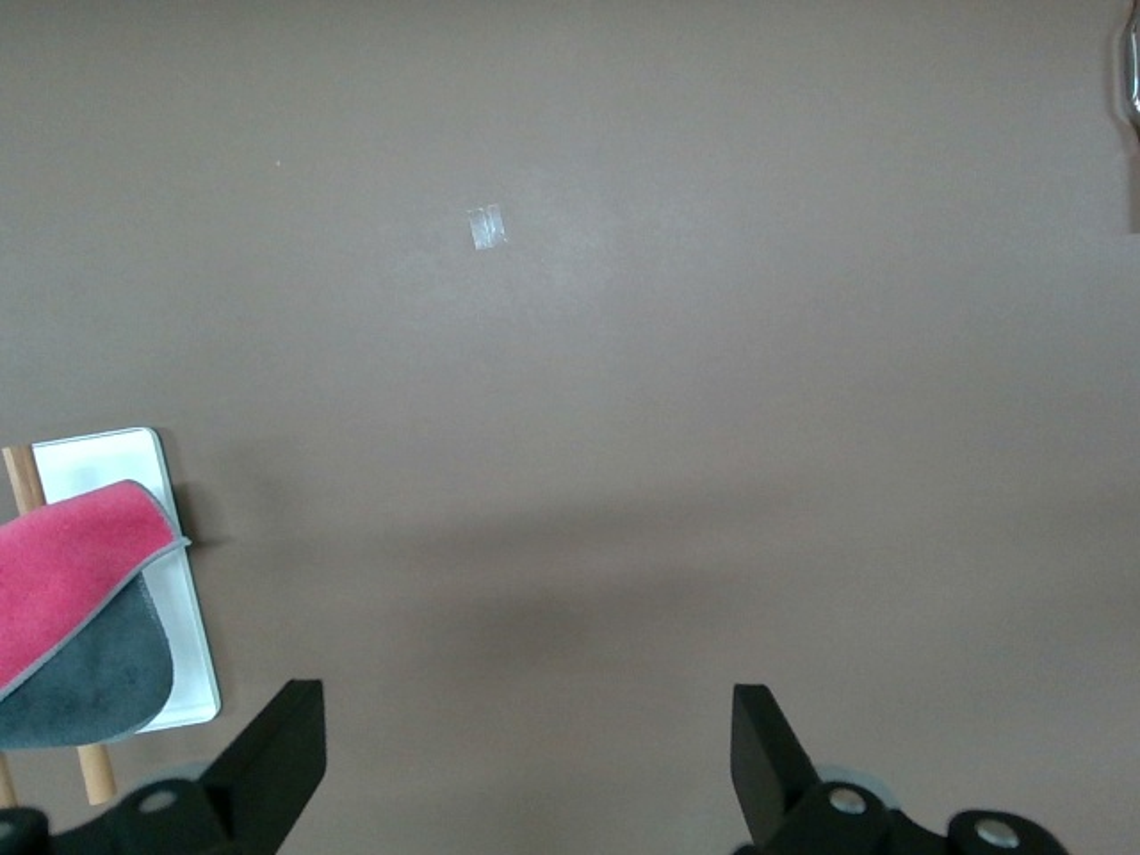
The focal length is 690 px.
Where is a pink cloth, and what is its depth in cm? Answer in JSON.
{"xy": [68, 553], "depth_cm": 43.7}
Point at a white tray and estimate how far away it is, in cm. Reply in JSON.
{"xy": [81, 464], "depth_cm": 53.8}
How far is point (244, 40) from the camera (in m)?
0.507
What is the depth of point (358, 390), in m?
0.539
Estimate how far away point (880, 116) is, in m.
0.523
